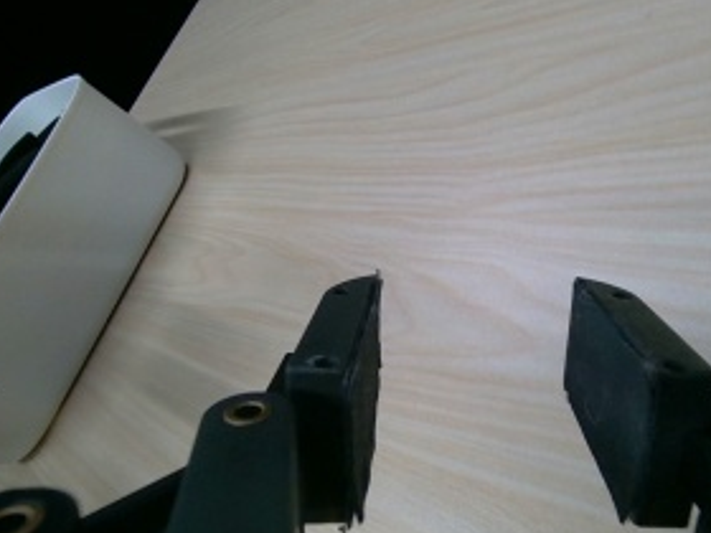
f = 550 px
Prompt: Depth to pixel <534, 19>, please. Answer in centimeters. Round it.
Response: Approximately 27 cm.

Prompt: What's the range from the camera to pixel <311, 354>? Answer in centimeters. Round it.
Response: Approximately 8 cm.

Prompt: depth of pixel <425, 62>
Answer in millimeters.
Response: Approximately 317 mm.

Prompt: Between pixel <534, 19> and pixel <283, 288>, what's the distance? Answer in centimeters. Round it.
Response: Approximately 19 cm.

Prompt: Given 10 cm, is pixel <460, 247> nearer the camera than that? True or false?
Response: False.

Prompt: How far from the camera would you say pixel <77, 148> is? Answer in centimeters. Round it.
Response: Approximately 40 cm.

